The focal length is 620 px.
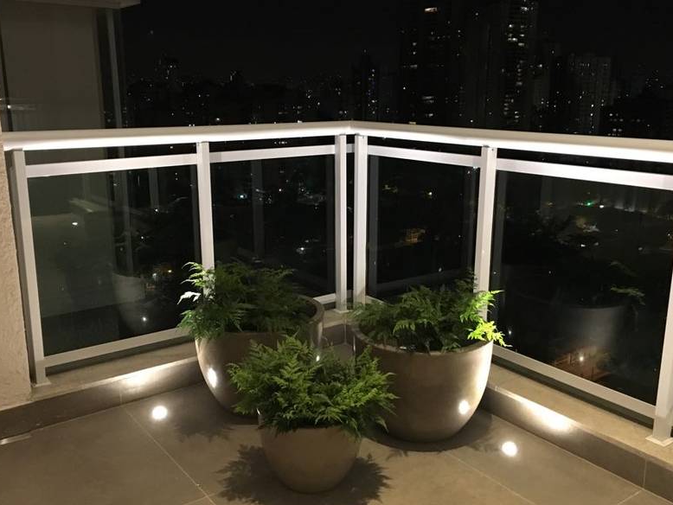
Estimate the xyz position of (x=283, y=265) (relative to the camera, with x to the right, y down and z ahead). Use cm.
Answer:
(-31, 8, 364)

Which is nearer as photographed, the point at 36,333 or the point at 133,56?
the point at 36,333

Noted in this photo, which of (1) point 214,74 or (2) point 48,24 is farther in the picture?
(1) point 214,74

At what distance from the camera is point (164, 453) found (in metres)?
2.57

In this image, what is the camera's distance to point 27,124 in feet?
15.5

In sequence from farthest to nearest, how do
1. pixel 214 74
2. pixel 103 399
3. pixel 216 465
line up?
pixel 214 74 > pixel 103 399 > pixel 216 465

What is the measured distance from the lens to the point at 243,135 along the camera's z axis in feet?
10.6

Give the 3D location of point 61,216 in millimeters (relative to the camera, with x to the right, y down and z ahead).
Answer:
(-1434, -188, 3242)

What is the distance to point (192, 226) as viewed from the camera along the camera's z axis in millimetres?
3455

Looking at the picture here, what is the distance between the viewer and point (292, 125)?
3.37 meters

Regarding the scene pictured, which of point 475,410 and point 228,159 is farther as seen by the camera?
point 228,159

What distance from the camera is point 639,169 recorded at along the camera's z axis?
2.46m

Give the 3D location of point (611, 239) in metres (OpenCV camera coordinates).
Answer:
(1.38, -0.06, 3.13)

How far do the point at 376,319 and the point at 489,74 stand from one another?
177 inches

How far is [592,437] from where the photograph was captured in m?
2.50

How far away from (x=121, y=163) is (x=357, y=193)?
142 centimetres

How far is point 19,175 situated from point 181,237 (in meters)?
1.04

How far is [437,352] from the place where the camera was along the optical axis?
250 centimetres

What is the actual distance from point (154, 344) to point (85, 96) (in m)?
2.71

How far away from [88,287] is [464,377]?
2190 millimetres

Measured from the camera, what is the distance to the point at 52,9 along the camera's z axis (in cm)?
490

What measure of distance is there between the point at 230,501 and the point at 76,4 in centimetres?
429

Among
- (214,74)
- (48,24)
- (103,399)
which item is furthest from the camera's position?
(214,74)
